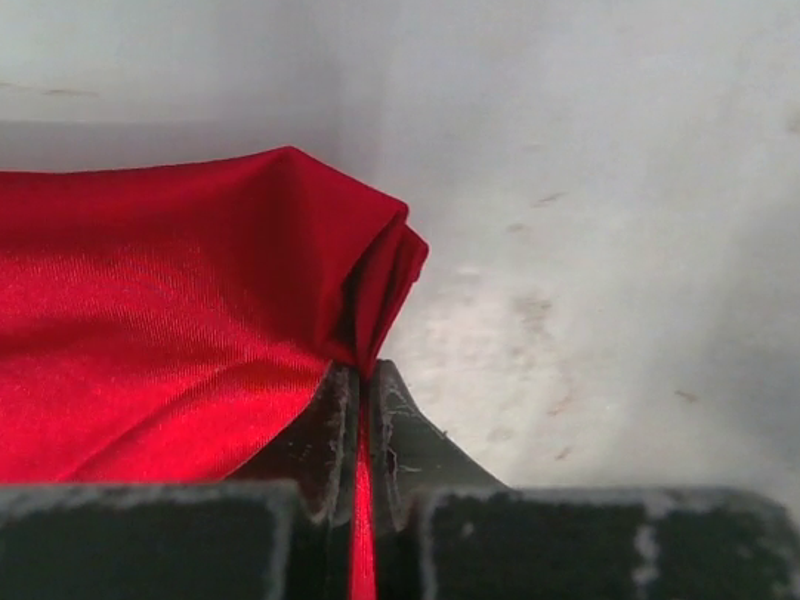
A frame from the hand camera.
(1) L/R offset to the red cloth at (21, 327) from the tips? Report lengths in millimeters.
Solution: 78 millimeters to the left.
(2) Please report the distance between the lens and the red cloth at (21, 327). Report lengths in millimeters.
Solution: 142 millimeters.
